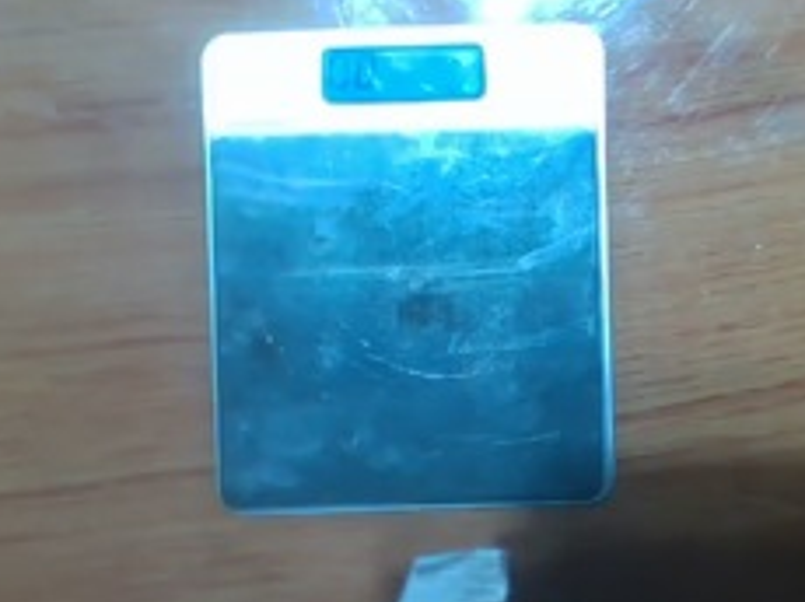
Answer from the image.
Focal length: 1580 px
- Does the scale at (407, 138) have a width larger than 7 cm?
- yes
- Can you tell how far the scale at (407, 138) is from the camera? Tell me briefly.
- Close to 41.3 cm.
